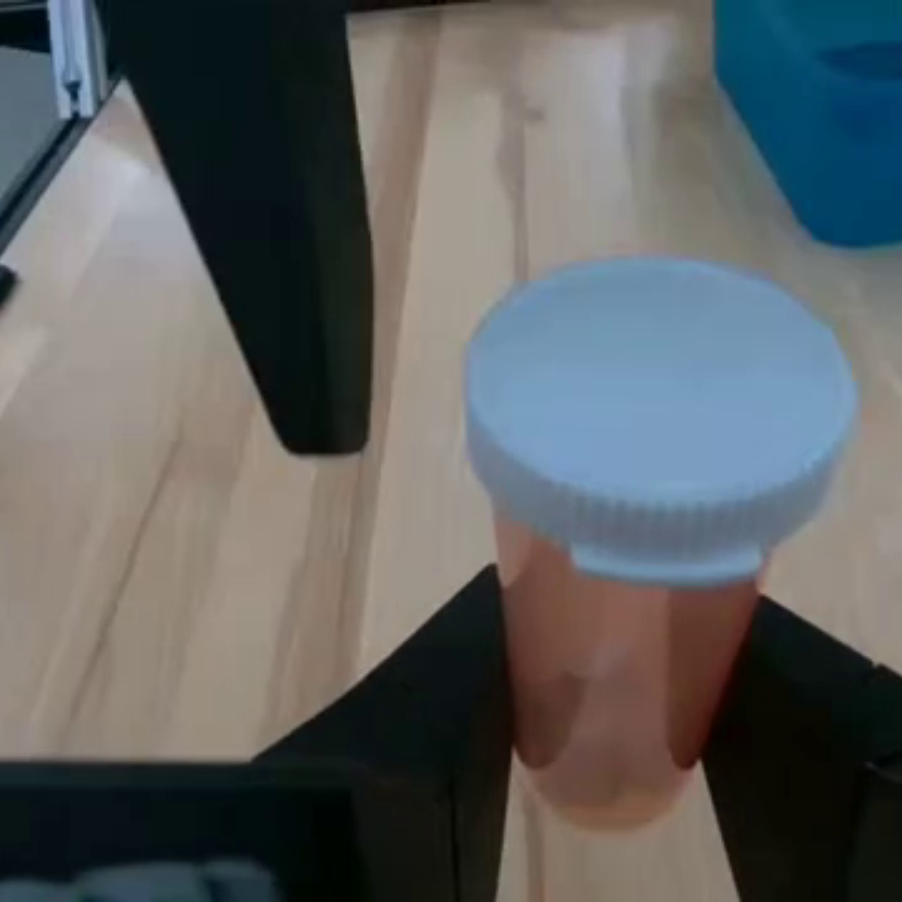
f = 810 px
The depth of the blue bin is 262 millimeters.
The estimated distance from the blue bin at (x=853, y=114) to the round white cap at (x=665, y=387) is 254 millimeters.
From where the picture was taken, the round white cap at (x=665, y=387) is about 54 millimeters away.
The round white cap at (x=665, y=387) has a width of 25 millimeters.
